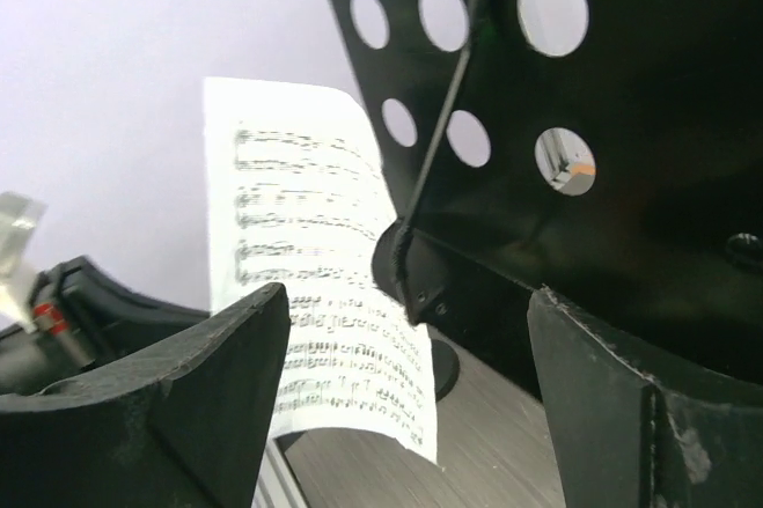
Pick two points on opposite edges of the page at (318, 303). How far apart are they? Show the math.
Physical size ≈ 27.6 cm
Endpoints: (300, 85), (329, 426)
Apparent size = √((329 - 300)² + (426 - 85)²) = 342 px
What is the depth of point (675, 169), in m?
0.119
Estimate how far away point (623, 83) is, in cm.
11.9
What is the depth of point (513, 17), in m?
0.135
